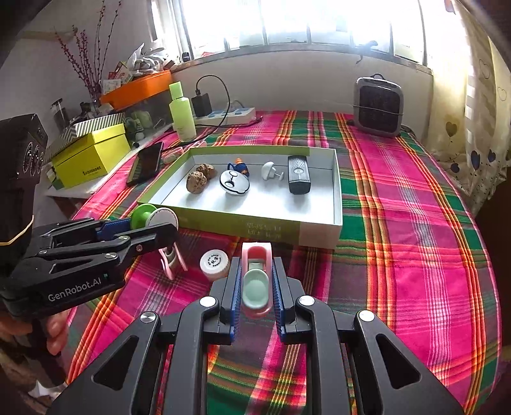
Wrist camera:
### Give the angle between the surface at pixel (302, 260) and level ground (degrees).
0

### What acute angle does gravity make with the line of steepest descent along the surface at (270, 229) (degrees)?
1

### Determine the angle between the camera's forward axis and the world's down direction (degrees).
48

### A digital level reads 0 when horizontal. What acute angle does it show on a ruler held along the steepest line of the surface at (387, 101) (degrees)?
87

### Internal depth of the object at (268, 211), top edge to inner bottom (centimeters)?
4

